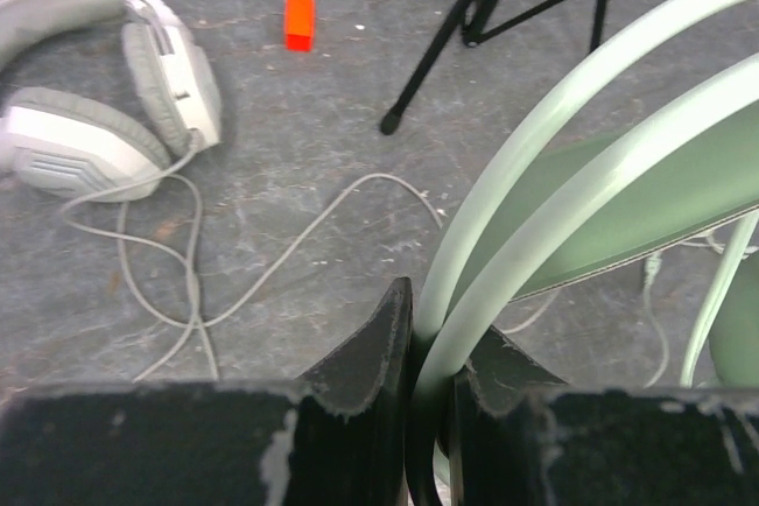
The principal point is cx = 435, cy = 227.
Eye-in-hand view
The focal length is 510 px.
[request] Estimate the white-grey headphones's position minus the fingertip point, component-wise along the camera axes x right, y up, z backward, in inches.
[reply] (-9.5, 2.9, -7.3)
